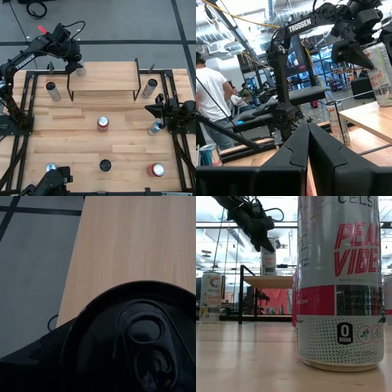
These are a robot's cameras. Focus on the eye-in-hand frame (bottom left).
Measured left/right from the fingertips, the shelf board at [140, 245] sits 3 cm right.
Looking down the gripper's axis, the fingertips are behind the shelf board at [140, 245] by 17 cm.
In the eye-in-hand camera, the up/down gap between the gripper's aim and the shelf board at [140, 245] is 4 cm up.
